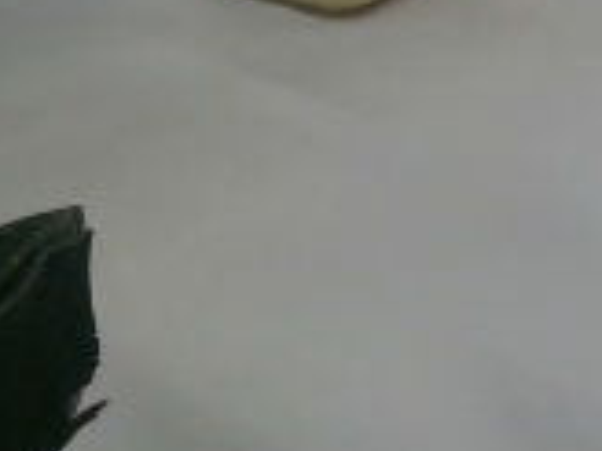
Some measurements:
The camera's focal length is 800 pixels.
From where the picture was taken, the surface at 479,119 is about 24.9 centimetres away.
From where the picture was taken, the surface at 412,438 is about 16.6 centimetres away.
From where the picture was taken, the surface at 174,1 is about 32.0 centimetres away.
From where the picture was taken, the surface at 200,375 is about 18.1 centimetres away.
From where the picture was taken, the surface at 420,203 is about 22.0 centimetres away.
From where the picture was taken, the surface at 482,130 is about 24.5 centimetres away.
